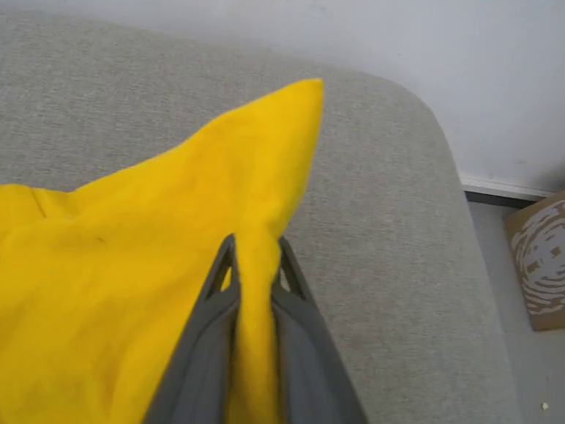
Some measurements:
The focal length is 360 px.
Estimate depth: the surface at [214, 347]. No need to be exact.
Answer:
Its depth is about 7 centimetres.
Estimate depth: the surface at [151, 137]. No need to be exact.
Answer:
Its depth is about 25 centimetres.
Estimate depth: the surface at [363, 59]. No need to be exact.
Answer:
Its depth is about 46 centimetres.
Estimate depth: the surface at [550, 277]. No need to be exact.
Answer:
Its depth is about 70 centimetres.
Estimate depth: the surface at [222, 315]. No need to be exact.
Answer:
Its depth is about 7 centimetres.
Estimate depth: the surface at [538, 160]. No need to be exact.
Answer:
Its depth is about 68 centimetres.
